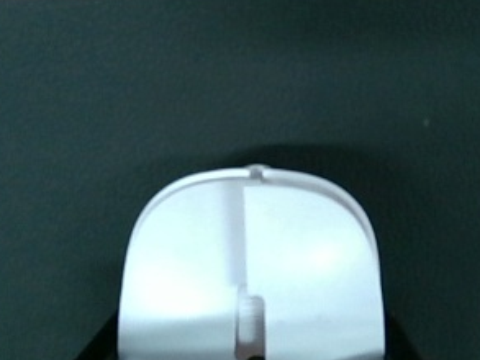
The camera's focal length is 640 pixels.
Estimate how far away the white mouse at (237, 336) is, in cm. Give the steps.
Physical span: about 5.5 cm
Edges: (118, 336), (382, 336)
Apparent span = 382 - 118 = 264 px
Depth = focal length * physical span / apparent span = 640 * 5.5 / 264 = 13.3 cm
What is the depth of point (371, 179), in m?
0.160
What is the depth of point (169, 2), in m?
0.153
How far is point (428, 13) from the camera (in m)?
0.152
